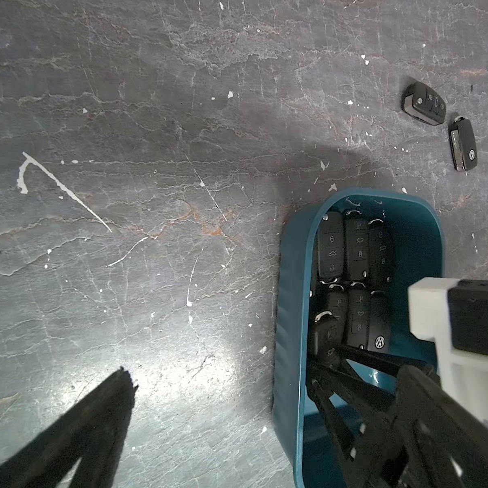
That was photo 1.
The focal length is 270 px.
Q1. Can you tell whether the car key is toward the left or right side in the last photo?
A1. Right

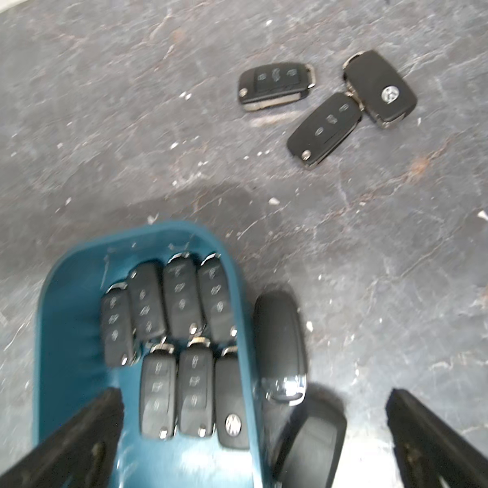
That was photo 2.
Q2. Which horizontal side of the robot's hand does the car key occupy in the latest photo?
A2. Right

